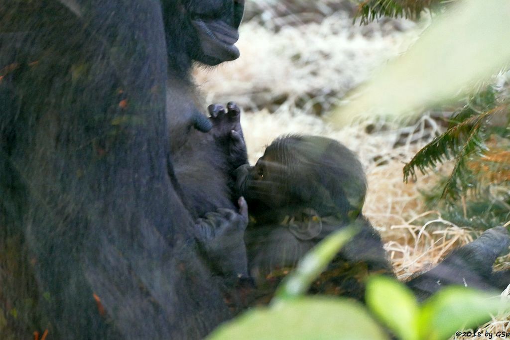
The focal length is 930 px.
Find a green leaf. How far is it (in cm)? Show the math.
Position in the image: (313, 265)
Opposite edges: (275, 301), (351, 226)
Size in pixels = sqrt((351 - 275)**2 + (301 - 226)**2) = 107 px
Actual size ~ 6.0 cm
Depth = focal length * actual size / size in pixels = 930 * 6.0 / 107 = 52.1 cm
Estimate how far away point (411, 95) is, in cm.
46.7
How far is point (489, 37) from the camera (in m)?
0.46
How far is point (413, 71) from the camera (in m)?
0.47
